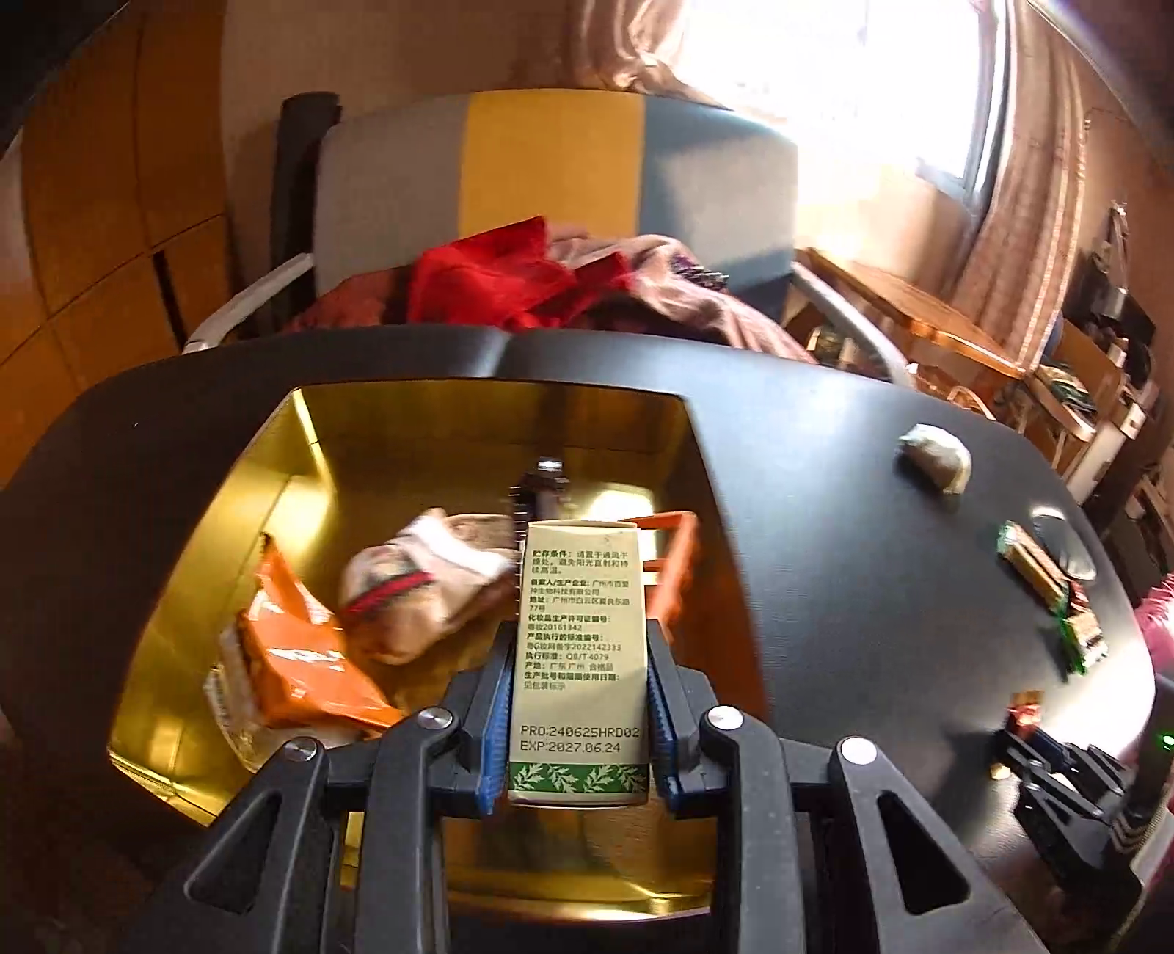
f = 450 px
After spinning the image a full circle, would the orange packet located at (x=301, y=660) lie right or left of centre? left
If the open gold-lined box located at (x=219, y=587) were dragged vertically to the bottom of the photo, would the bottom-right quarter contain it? no
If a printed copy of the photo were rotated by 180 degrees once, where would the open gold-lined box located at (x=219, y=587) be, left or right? right
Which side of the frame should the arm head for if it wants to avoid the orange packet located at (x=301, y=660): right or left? right
